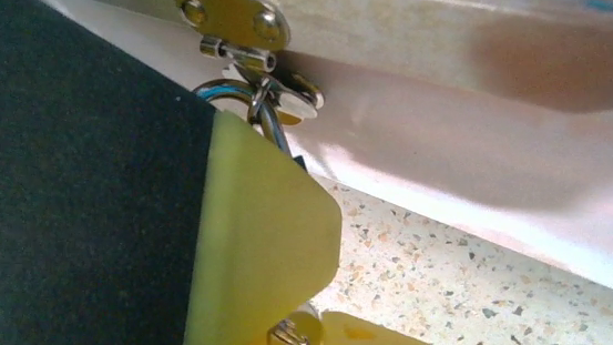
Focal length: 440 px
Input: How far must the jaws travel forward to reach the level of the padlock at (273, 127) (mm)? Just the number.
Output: 23
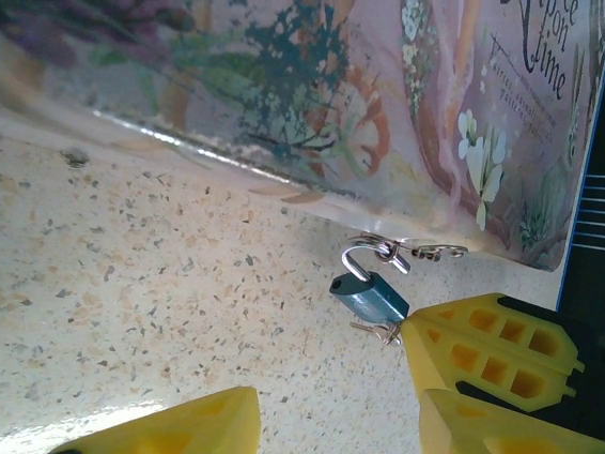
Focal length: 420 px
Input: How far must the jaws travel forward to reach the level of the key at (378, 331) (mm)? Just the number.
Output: 80
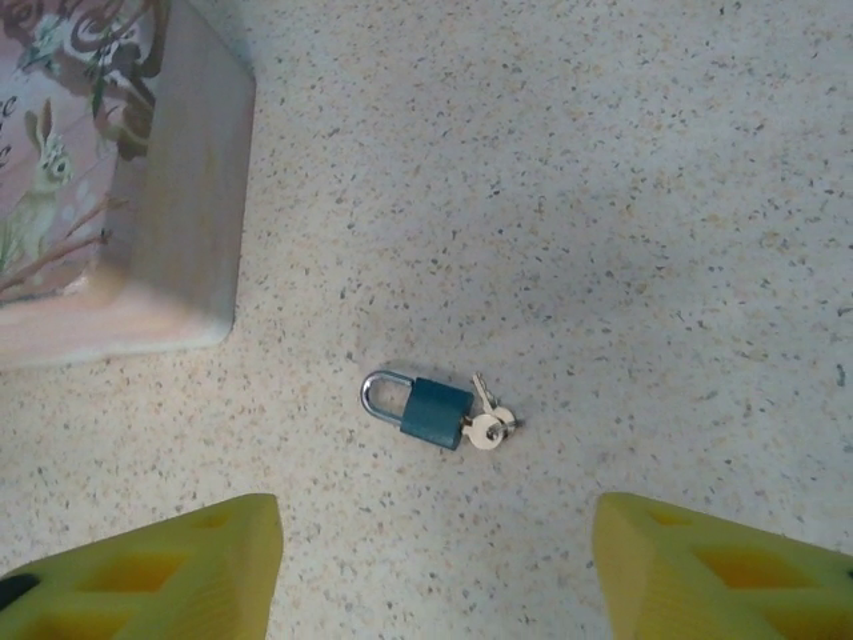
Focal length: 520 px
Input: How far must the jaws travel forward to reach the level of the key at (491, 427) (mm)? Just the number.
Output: 105
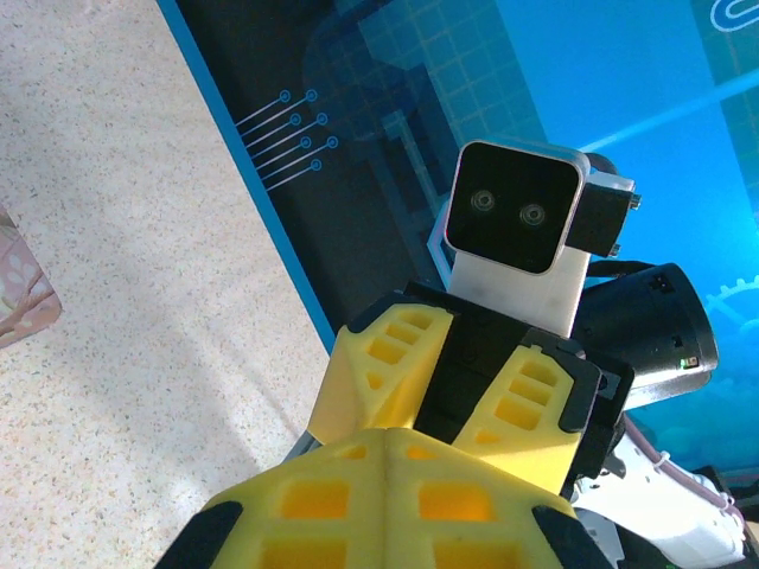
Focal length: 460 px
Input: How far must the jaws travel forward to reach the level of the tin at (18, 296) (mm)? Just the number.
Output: 165
